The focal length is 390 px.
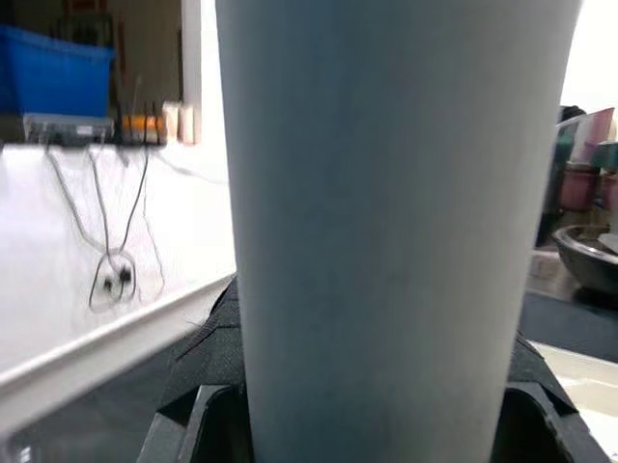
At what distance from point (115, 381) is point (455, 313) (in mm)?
436

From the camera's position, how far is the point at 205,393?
62mm

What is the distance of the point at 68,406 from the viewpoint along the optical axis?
0.361 meters

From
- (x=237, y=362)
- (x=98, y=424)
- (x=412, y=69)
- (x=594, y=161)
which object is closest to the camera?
(x=412, y=69)

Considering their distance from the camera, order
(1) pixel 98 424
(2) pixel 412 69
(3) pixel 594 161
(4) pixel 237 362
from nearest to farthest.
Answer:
(2) pixel 412 69 < (4) pixel 237 362 < (1) pixel 98 424 < (3) pixel 594 161

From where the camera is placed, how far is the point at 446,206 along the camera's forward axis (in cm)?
4.7

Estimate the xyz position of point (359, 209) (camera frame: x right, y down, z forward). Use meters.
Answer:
(0.006, -0.002, 0.048)

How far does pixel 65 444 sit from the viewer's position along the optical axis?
32.2 cm

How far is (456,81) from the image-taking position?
4.3cm

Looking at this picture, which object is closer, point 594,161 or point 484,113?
point 484,113

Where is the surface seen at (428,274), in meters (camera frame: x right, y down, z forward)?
(0.015, 0.006, 0.049)

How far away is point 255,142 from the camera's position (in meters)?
0.050

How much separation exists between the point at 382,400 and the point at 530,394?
2.9 centimetres

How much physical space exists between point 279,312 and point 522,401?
0.045 m

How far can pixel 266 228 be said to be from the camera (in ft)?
0.172

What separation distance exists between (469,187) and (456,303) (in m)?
0.015

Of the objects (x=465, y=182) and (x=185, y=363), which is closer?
(x=465, y=182)

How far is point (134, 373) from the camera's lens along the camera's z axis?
1.349 ft

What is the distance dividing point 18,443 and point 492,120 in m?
0.425

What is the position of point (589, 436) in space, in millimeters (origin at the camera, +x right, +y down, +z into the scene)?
(43, 32, 61)

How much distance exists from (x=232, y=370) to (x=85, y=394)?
399 mm

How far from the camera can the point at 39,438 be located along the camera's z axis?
32.5 cm

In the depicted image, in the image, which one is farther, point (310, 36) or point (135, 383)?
point (135, 383)
